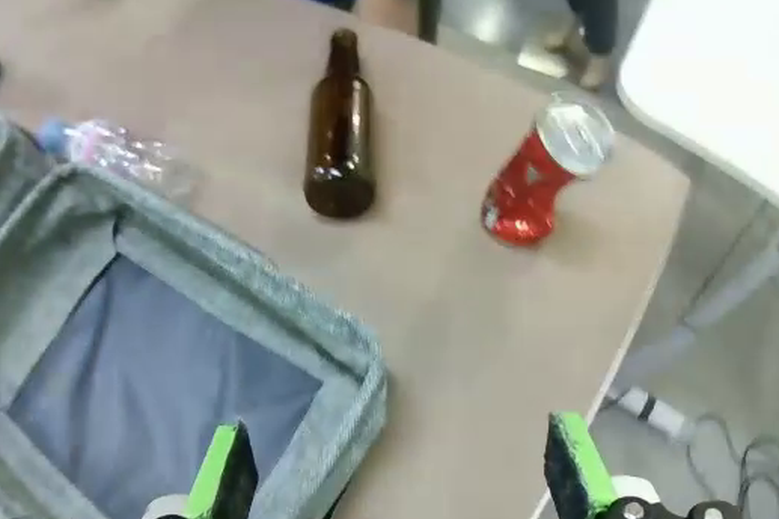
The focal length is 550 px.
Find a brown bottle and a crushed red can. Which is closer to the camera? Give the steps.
Brown bottle: pixel (341, 178), depth ≈ 37.6 cm
Crushed red can: pixel (568, 144), depth ≈ 29.9 cm
Comparison: 29.9 < 37.6
Closer to the camera: crushed red can
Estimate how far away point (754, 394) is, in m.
1.198
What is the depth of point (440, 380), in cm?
36.2
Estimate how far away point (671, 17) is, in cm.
54.4
